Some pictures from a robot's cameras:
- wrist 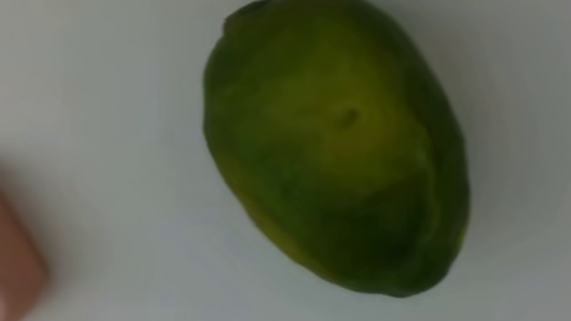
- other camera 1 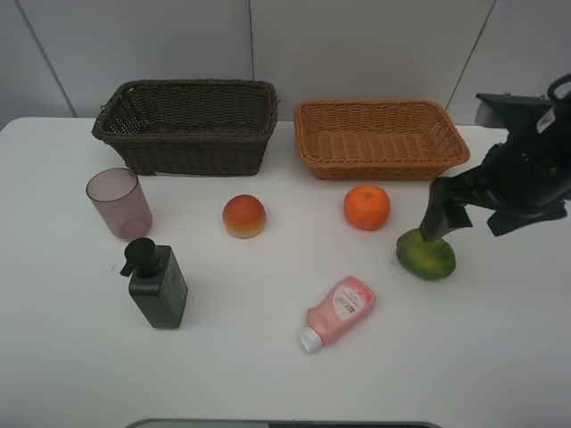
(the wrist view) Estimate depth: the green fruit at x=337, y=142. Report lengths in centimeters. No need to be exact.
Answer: 18 centimeters
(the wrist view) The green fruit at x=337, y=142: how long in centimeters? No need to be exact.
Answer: 9 centimeters
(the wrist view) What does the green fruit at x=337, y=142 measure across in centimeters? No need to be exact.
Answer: 6 centimeters
